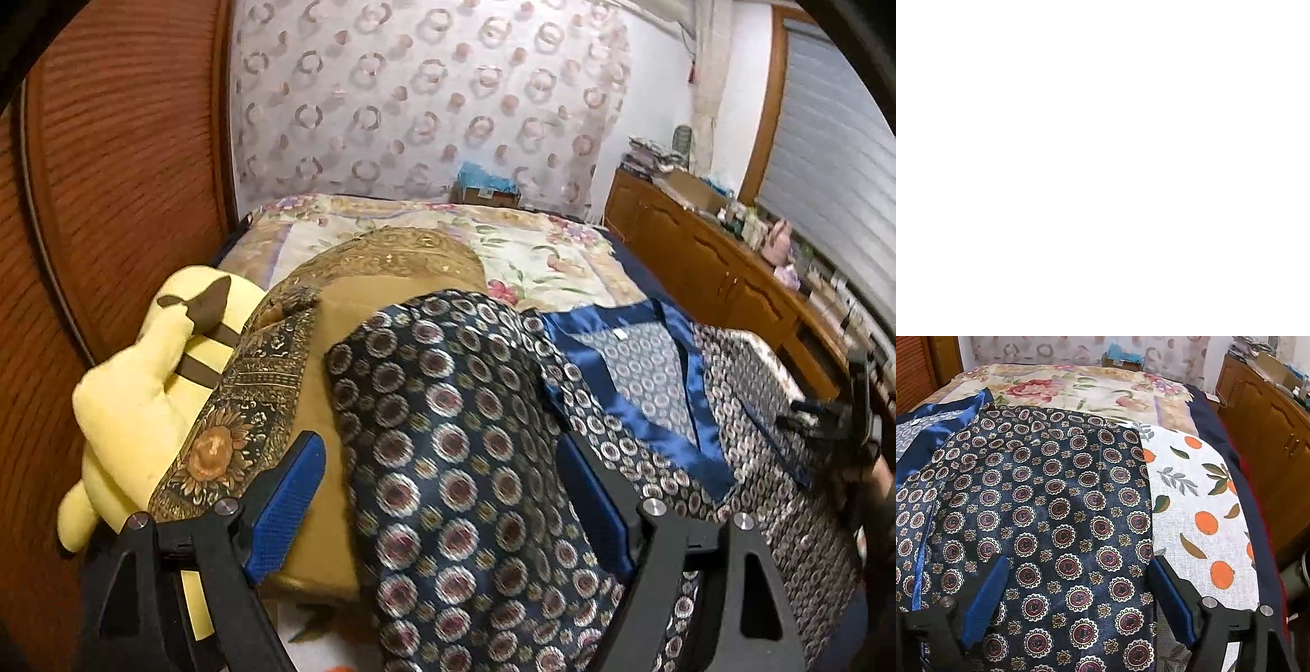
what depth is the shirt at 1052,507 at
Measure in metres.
0.143 m
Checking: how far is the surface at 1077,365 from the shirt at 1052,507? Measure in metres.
1.864 m
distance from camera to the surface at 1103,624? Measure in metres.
0.100 m
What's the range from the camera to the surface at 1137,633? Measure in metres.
0.098 m
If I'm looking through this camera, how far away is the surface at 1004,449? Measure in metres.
0.172 m
